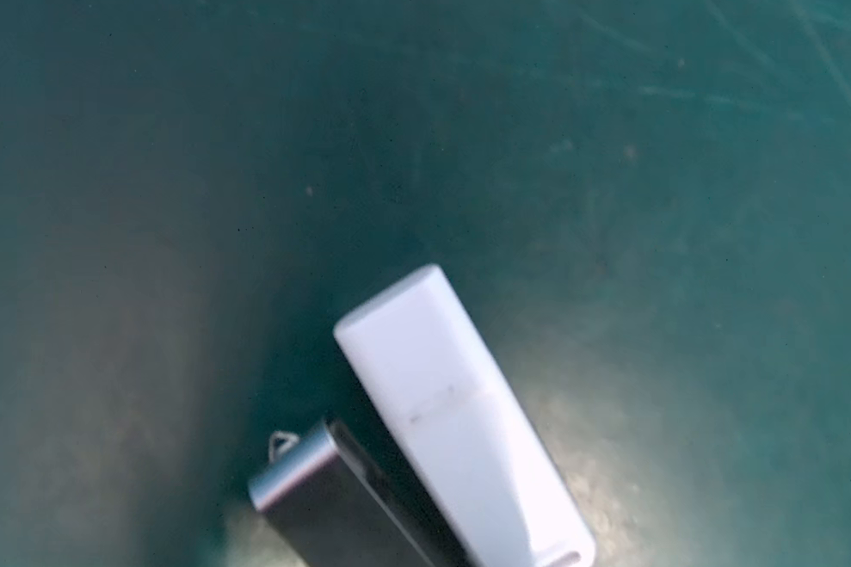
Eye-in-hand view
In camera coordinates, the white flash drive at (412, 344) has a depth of 9.0 cm.
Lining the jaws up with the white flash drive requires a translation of 0.7 cm right and 3.3 cm up.
